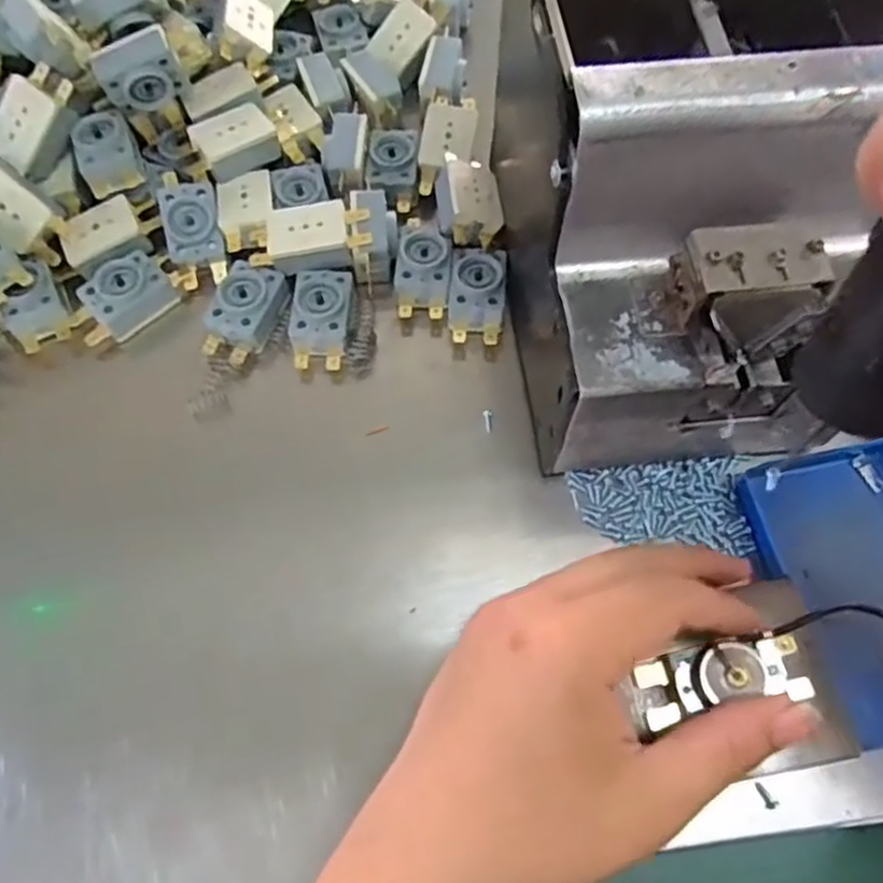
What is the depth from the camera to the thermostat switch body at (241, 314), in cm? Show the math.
Edges: (278, 271), (231, 365)
Physical size across the line of sight ≈ 5.0 cm
Apparent size = √((278 − 231)² + (365 − 271)²) = 105 px
Focal length ≈ 730 px
Distance from the camera = focal length × physical size ÷ apparent size = 730 × 5.0 ÷ 105 = 34.8 cm
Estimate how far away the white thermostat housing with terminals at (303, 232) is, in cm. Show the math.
Edges: (250, 257), (371, 241)
Physical size across the line of sight ≈ 5.8 cm
Apparent size = √((371 − 250)² + (257 − 241)²) = 122 px
Distance from the camera = focal length × physical size ÷ apparent size = 730 × 5.8 ÷ 122 = 34.7 cm
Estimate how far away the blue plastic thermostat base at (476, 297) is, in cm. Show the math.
Edges: (469, 249), (462, 344)
Physical size across the line of sight ≈ 4.5 cm
Apparent size = √((469 − 462)² + (344 − 249)²) = 95 px
Distance from the camera = focal length × physical size ÷ apparent size = 730 × 4.5 ÷ 95 = 34.6 cm
